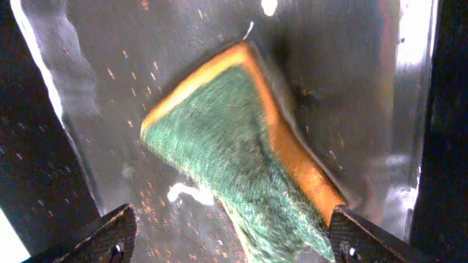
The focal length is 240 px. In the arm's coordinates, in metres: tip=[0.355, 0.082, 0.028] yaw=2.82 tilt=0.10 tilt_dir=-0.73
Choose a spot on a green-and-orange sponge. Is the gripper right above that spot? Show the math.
Green-and-orange sponge: pixel (234, 147)
Where the gripper would land: (235, 188)
Gap right in the picture ≈ -0.001 m
Gap up in the picture ≈ 0.019 m
Picture right, in the arm's axes = (cos(yaw), sin(yaw)) = (cos(2.82), sin(2.82)) = (-0.949, 0.316)
Picture up, in the arm's axes = (-sin(yaw), cos(yaw)) = (-0.316, -0.949)
Move = gap right × picture right + gap up × picture up = -0.001 × (-0.949, 0.316) + 0.019 × (-0.316, -0.949) = (-0.005, -0.018) m
New position = tip + move = (0.355, 0.082) + (-0.005, -0.018) = (0.350, 0.064) m
Distance to move = √((-0.005)² + (-0.018)²) = 0.019 m
Lined up (within 0.02 m)? 0.019 < 0.02, so yes
